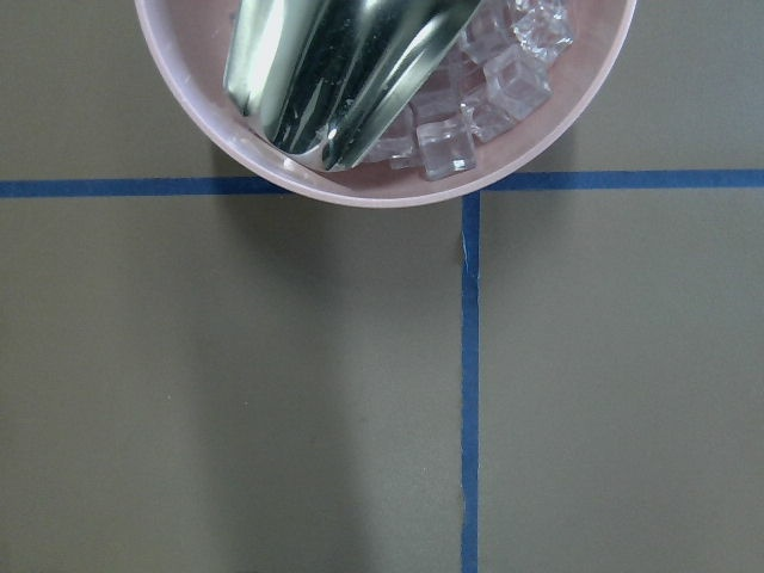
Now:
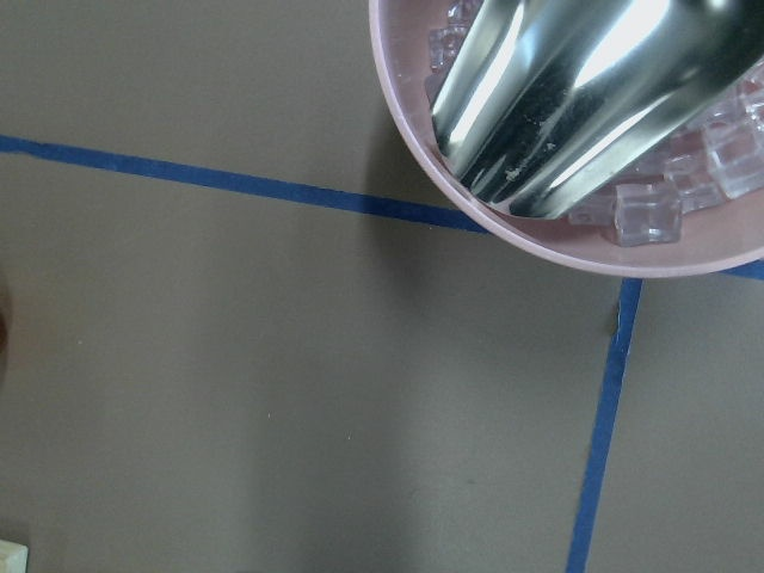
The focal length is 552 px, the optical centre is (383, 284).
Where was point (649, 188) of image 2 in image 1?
[446, 123]
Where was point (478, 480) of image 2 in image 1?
[369, 417]
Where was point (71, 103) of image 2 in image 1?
out of view
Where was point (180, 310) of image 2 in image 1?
[67, 317]
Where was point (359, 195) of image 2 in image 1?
[209, 178]
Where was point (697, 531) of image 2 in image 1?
[570, 423]
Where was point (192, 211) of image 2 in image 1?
[58, 223]
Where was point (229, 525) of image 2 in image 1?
[154, 505]
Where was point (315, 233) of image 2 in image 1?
[177, 221]
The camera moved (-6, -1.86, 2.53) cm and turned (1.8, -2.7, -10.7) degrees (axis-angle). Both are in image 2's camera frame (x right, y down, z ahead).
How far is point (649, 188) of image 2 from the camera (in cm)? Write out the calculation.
In image 1: (446, 123)
Lens distortion: small
Without the rotation = (446, 123) rotated by (-1.8, 2.7, 10.7) degrees = (499, 157)
Shift in x = 499 - 649 = -150 px
Pixels from centre = 499 - 383 = 116 px
Depth = (focal length · move right - pixels from centre · move ahead) / shift = (552 · (-6) - 116 · 2.53) / (-150) = (-3312 - 293.48) / (-150) = -3605.48 / (-150) = 24.0 cm
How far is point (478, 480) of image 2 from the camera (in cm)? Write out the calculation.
In image 1: (369, 417)
Lens distortion: small
Without the rotation = (369, 417) rotated by (-1.8, 2.7, 10.7) degrees = (369, 433)
Shift in x = 369 - 478 = -109 px
Pixels from centre = 369 - 383 = -14 px
Depth = (focal length · move right - pixels from centre · move ahead) / shift = (552 · (-6) - (-14) · 2.53) / (-109) = (-3312 - (-35.42)) / (-109) = -3276.58 / (-109) = 30.1 cm
